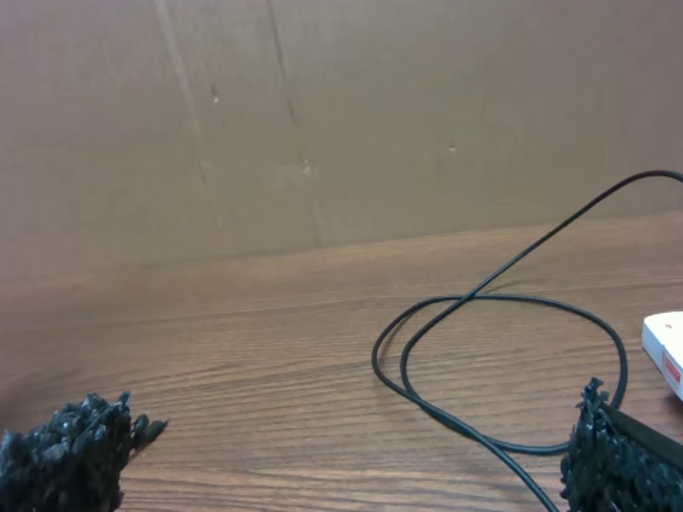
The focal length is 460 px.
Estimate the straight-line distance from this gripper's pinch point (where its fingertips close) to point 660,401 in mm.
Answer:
313

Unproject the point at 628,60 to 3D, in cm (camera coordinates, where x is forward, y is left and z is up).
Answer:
(50.7, -32.3, 22.0)

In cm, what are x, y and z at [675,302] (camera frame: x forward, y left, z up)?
(40.3, -29.9, -4.1)

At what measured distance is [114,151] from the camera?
2.174 ft

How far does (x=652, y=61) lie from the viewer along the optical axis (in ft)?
1.651

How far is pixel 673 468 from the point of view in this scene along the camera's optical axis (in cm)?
6.5

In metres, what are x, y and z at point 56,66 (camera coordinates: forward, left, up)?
(0.626, 0.384, 0.256)

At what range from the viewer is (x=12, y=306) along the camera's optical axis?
685 millimetres

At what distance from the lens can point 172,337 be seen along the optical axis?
51.7 centimetres

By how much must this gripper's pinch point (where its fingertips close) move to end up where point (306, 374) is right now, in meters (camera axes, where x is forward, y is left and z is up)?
(0.317, 0.033, -0.071)

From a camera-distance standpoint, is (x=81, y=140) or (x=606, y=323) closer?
(x=606, y=323)

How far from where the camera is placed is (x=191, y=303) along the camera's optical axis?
0.582 m

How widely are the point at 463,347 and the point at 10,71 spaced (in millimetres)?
695

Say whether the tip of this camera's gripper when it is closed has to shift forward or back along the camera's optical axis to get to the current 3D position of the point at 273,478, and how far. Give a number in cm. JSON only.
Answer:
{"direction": "forward", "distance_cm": 22.4}

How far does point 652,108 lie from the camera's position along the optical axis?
1.715 ft

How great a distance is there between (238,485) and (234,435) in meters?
0.049

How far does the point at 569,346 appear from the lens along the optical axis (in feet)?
1.242

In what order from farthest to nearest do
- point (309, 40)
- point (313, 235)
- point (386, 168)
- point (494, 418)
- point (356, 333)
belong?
1. point (313, 235)
2. point (386, 168)
3. point (309, 40)
4. point (356, 333)
5. point (494, 418)

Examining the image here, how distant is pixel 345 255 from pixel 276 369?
234 mm

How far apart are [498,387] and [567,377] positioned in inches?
2.06

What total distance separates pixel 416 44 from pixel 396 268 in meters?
0.266

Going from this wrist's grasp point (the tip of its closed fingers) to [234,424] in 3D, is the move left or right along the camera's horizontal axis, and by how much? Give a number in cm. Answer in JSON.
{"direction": "left", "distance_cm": 8.9}

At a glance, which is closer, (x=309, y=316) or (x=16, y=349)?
(x=309, y=316)

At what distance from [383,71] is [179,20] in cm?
26.1

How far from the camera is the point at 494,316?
43.8 centimetres

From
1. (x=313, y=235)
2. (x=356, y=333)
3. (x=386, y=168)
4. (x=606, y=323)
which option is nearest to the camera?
(x=606, y=323)

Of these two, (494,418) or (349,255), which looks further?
(349,255)
